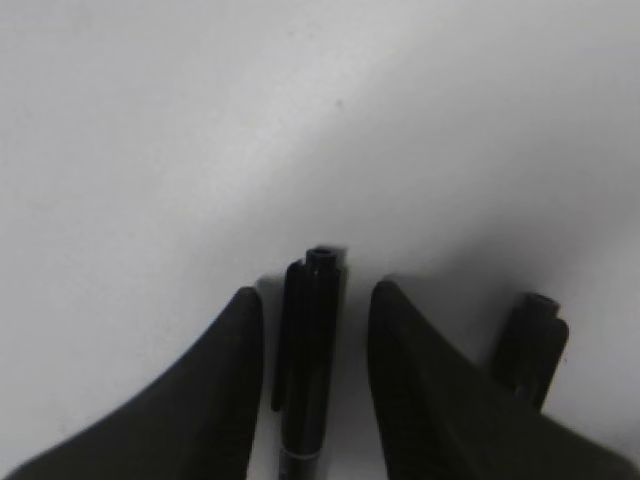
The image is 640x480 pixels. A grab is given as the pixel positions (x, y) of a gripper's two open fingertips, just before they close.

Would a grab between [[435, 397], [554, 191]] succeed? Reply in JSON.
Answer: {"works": false, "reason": "slips"}

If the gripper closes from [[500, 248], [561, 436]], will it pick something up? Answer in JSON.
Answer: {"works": false, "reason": "slips"}

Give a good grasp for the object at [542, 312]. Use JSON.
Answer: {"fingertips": [[473, 440], [597, 238]]}

